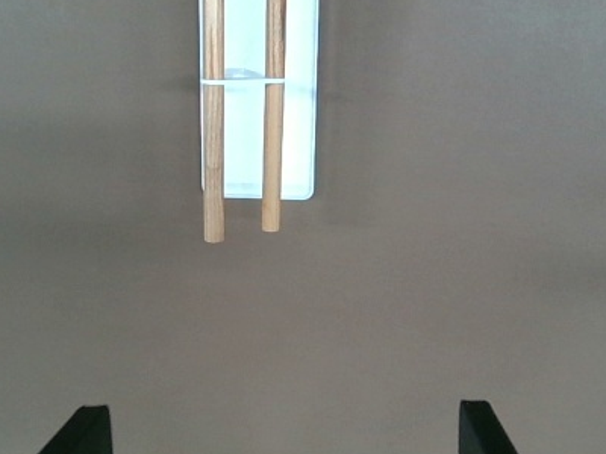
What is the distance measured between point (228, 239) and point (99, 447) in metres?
0.432

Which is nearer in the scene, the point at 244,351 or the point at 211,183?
the point at 211,183

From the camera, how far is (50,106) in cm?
54.4

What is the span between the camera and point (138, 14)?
517mm

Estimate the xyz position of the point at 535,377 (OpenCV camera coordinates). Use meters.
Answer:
(0.244, 0.158, 0.615)

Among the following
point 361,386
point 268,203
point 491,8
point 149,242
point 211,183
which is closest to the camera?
point 211,183

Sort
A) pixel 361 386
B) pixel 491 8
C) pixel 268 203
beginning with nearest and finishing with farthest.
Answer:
1. pixel 268 203
2. pixel 491 8
3. pixel 361 386

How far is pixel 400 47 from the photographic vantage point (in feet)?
1.702

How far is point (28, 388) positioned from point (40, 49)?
34.9cm

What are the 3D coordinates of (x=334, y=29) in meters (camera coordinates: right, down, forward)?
(0.028, -0.177, 0.516)

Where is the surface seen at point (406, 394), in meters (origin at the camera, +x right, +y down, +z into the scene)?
(0.110, 0.176, 0.625)

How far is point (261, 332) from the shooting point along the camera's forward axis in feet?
1.993

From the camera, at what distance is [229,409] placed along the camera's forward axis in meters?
0.635

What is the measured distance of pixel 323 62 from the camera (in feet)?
1.722

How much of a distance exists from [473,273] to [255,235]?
219mm

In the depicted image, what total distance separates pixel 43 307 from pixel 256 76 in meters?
0.319

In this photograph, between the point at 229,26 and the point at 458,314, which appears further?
the point at 458,314

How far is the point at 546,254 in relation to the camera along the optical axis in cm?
57.4

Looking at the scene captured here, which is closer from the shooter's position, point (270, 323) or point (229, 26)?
point (229, 26)

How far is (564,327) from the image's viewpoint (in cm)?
59.7

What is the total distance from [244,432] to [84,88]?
0.388 metres

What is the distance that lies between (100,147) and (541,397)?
1.692 feet

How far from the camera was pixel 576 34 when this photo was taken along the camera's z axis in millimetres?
510
